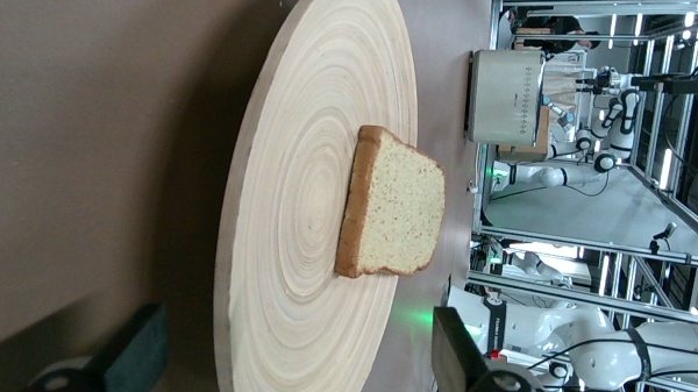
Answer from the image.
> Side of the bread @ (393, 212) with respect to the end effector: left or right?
Right.
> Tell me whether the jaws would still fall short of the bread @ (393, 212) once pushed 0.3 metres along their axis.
No.
